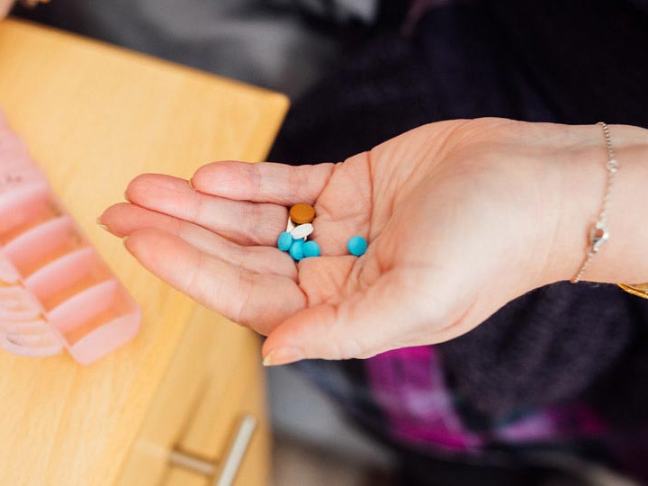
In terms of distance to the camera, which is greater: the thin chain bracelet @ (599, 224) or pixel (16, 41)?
pixel (16, 41)
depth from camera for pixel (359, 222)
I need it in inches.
14.7in
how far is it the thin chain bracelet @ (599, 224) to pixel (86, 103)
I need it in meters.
0.213m
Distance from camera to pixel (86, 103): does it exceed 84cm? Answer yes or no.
no
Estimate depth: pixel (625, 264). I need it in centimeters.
34.6cm
